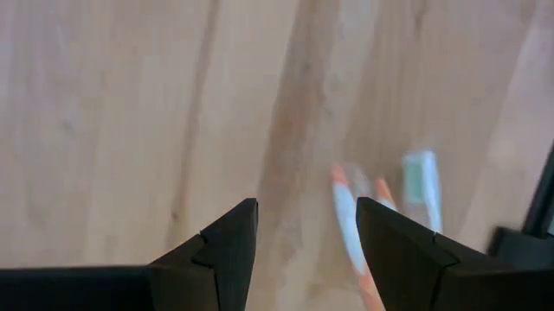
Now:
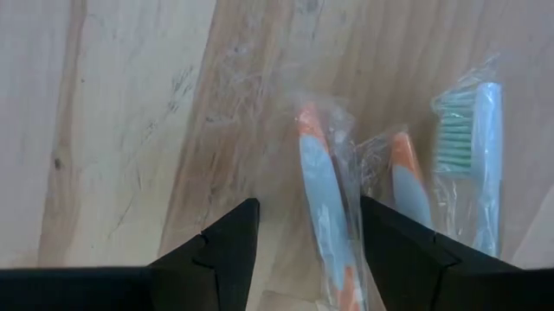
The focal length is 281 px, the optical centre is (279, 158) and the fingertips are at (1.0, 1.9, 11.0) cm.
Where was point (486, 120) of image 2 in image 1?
[428, 182]
